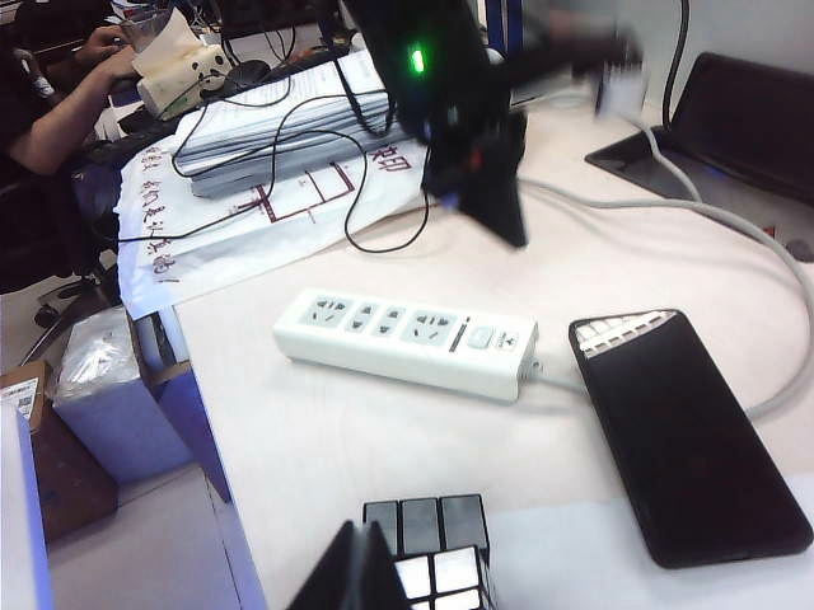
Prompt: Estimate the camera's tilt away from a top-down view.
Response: 51°

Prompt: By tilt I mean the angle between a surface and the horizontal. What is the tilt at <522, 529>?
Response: 0°

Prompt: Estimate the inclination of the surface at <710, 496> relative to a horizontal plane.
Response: 4°

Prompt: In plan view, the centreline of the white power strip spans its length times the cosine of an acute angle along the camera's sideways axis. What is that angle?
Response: 23°

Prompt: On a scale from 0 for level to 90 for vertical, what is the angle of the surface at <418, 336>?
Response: 1°

